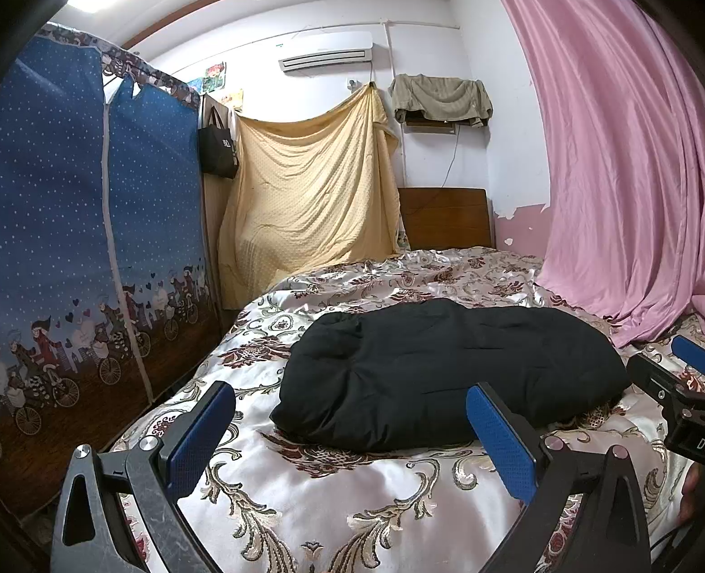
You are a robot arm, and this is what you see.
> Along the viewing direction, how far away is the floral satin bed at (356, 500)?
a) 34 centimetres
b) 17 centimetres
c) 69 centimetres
b)
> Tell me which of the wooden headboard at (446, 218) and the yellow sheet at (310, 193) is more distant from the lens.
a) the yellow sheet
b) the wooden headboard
b)
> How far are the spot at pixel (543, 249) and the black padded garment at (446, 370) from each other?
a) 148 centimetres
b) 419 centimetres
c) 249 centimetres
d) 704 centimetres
a)
